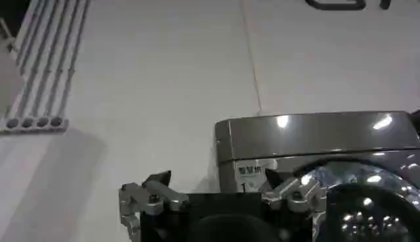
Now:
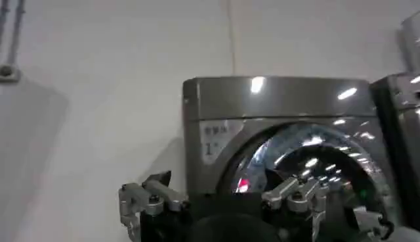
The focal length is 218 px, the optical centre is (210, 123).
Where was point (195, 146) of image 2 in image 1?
[228, 187]
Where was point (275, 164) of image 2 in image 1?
hidden
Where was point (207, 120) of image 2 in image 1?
[239, 159]
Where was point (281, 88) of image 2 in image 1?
[310, 125]
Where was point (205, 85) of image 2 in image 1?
[235, 126]
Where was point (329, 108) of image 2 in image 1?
[364, 141]
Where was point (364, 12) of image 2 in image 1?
[386, 43]
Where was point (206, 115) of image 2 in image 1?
[238, 155]
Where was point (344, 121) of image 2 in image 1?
[385, 155]
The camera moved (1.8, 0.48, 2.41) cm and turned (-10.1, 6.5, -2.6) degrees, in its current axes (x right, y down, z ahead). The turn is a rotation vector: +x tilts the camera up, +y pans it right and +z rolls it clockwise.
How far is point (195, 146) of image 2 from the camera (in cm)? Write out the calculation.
Match in image 1: (228, 187)
Lens distortion: small
Without the rotation = (228, 187) rotated by (10.1, -6.5, 2.6) degrees = (201, 147)
Disparity in x = 201 - 195 = 6 px, too small to triangulate
Depth by eye: about 61.6 cm
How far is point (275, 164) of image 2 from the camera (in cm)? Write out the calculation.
Match in image 1: hidden, so can't triangulate
Depth by eye: about 59.8 cm
